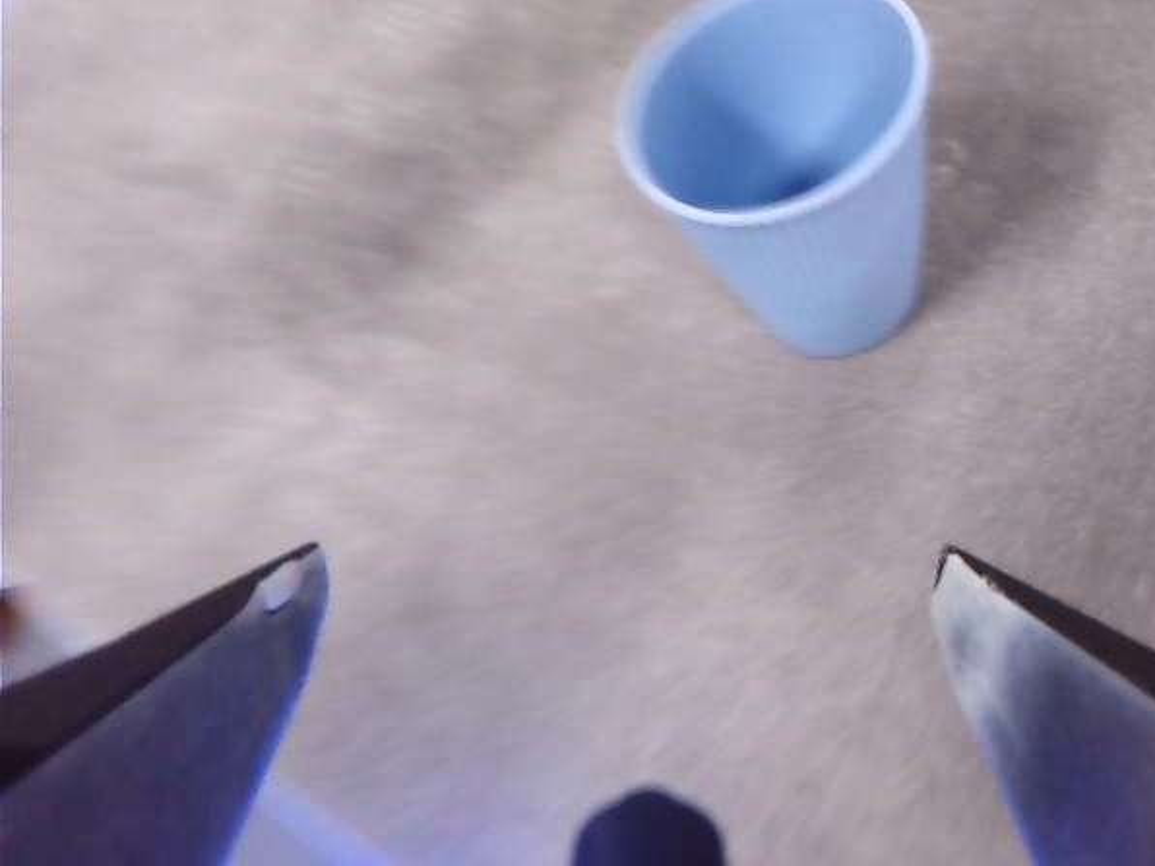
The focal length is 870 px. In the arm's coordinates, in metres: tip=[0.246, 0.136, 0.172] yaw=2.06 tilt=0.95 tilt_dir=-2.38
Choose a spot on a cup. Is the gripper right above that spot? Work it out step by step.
Cup: at (785, 152)
Where the gripper would land: (817, 733)
Offset right in the image: about 0.018 m (measured parallel to the ground, though from here the point appears left of the landing spot)
Offset up in the image: about 0.178 m
Image right, in the arm's axes = (cos(yaw), sin(yaw)) = (cos(2.06), sin(2.06)) = (-0.470, 0.883)
Image up, in the arm's axes = (-sin(yaw), cos(yaw)) = (-0.883, -0.470)
Move = offset right * image right + offset up * image up = 0.018 * (-0.470, 0.883) + 0.178 * (-0.883, -0.470) = (-0.166, -0.068) m
New position = tip + move = (0.246, 0.136) + (-0.166, -0.068) = (0.080, 0.068) m
Distance to move = sqrt((-0.166)^2 + (-0.068)^2) = 0.179 m
Lined up (within 0.02 m)? 0.179 >= 0.02, so no
